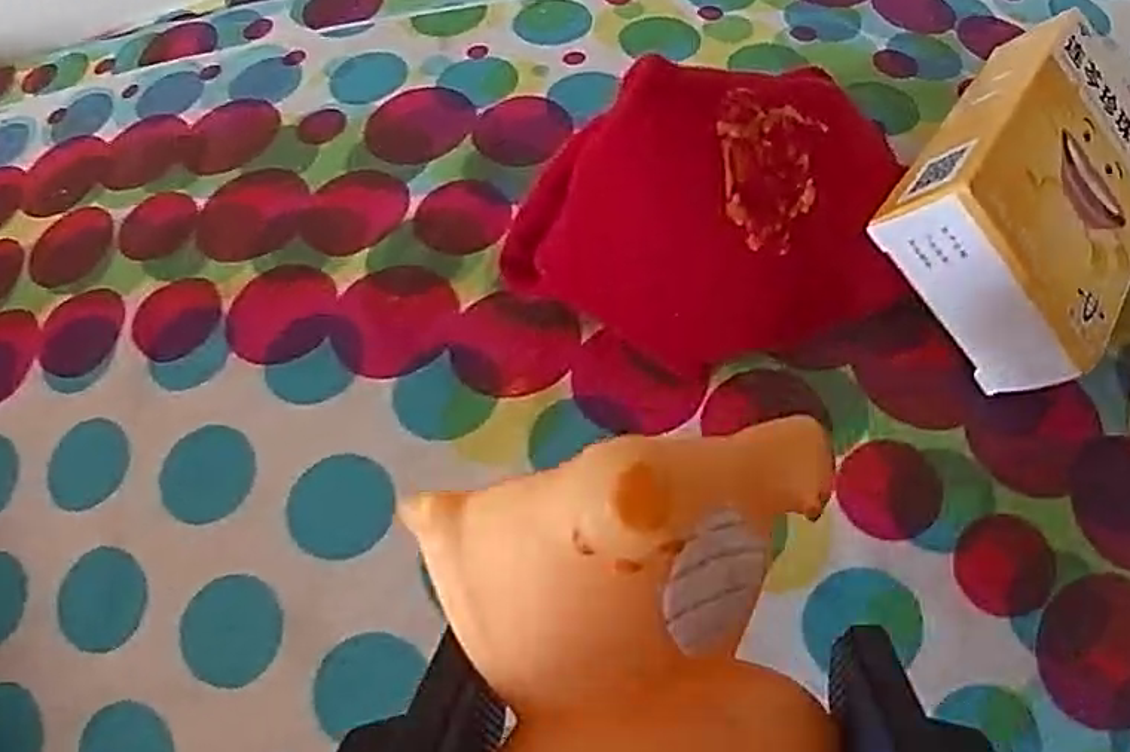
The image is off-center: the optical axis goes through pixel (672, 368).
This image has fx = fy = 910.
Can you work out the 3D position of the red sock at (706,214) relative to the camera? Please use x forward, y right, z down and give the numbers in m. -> (0.173, 0.008, -0.036)
